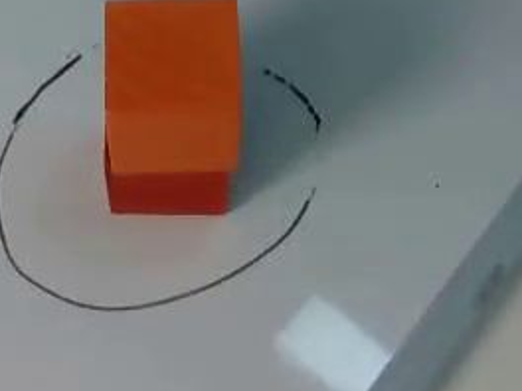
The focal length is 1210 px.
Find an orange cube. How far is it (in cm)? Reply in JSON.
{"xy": [173, 50], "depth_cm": 44.0}
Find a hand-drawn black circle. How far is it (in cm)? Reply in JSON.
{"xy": [297, 91], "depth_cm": 53.5}
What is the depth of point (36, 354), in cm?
49.2
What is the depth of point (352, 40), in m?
0.546
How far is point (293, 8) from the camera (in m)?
0.556
